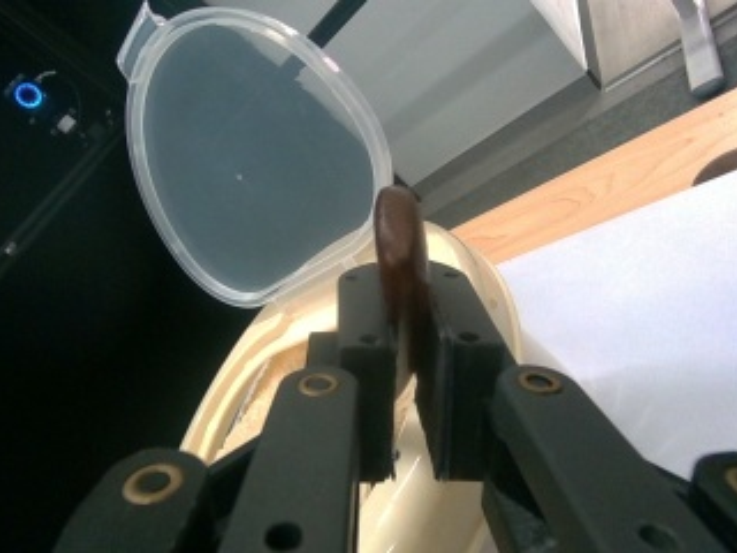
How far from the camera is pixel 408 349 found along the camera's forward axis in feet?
0.30

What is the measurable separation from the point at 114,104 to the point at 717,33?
5.480 ft

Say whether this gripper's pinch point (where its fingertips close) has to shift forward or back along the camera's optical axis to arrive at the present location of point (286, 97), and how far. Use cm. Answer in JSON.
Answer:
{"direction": "forward", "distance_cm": 8.5}

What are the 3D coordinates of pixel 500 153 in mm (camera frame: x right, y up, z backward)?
(475, 443, -1812)

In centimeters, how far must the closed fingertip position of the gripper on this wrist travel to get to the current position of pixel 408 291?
2.2

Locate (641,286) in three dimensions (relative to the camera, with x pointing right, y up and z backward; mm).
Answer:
(158, -6, -293)

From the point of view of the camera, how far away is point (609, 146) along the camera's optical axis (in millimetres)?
1447

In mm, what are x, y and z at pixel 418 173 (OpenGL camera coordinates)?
(201, 419, -2054)

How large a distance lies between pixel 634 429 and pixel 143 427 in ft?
3.79

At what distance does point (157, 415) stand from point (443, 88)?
1.37 metres

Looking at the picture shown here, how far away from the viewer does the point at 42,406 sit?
1.03 metres

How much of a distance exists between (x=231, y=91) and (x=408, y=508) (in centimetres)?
17.6

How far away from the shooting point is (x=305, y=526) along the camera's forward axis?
4.9 cm

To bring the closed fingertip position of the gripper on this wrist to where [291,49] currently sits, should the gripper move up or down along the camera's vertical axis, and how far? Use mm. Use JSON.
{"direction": "up", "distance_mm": 90}

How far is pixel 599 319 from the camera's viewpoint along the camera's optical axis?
0.30 m

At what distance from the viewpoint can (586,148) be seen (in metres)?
1.51

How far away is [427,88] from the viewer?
68.94 inches

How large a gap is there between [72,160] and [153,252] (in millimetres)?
305

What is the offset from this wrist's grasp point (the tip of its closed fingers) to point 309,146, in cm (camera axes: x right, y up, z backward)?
(-3.0, 6.0, -9.3)

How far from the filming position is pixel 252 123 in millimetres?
216

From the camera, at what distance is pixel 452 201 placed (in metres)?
1.87

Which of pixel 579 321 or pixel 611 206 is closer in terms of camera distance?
pixel 579 321

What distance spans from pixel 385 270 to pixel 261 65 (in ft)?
0.46

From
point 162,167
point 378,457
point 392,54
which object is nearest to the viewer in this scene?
point 378,457

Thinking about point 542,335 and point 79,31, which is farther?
point 79,31

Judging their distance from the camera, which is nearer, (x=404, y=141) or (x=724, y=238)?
(x=724, y=238)

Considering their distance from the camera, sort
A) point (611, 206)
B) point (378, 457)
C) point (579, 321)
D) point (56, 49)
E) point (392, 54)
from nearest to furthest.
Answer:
point (378, 457), point (579, 321), point (611, 206), point (56, 49), point (392, 54)
